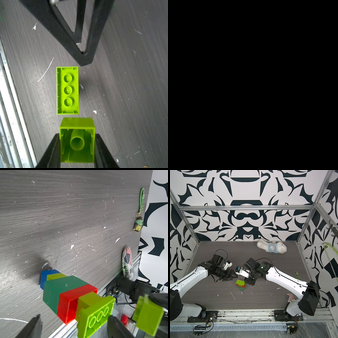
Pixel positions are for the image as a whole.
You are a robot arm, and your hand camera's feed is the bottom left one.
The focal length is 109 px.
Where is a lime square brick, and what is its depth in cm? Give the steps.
Location: (148, 318)
Endpoints: (141, 330), (152, 302)
Size in pixels = sqrt((152 - 141)^2 + (330 - 302)^2) = 30 px
Real size ≈ 3.2 cm
Depth = focal length * real size / size in pixels = 109 * 3.2 / 30 = 11.6 cm
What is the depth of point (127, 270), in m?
0.479
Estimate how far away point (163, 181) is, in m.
0.510
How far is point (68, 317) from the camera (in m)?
0.131
